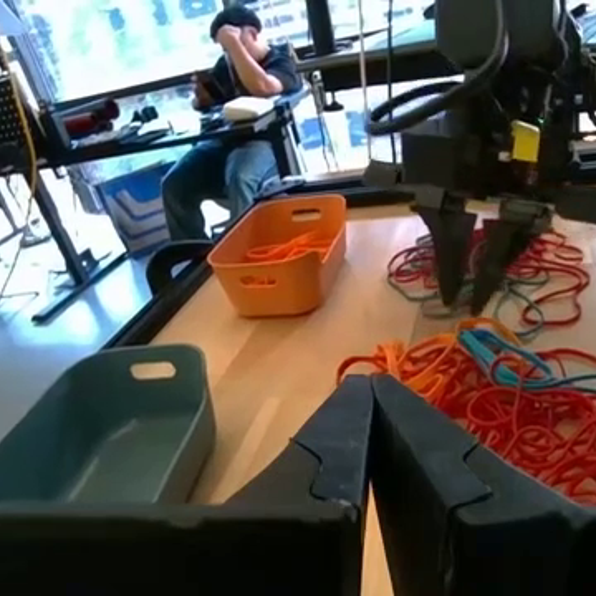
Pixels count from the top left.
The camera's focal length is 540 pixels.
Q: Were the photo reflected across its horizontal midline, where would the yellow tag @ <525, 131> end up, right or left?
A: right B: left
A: A
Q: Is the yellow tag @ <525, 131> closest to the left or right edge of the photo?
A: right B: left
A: A
